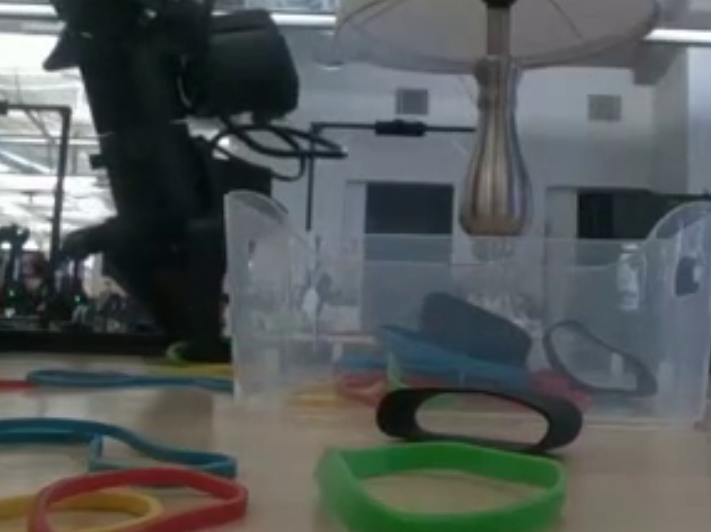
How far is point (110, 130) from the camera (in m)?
0.510
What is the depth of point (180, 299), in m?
0.522
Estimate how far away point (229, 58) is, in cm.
54.0
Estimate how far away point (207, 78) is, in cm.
53.5
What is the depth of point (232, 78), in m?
0.541
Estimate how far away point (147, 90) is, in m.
0.510
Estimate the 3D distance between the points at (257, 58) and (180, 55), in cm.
5.2
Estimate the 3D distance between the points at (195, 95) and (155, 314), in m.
0.150
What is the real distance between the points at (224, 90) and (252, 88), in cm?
1.9
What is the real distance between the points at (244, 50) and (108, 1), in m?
0.088
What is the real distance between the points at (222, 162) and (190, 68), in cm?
6.6
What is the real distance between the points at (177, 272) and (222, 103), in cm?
12.1
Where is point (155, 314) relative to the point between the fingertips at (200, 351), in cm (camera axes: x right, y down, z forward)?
-2.6, -2.7, -1.2
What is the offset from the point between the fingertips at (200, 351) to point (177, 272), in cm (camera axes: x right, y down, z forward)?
0.5, -5.7, -5.8
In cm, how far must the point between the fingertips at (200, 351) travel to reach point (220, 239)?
12.6
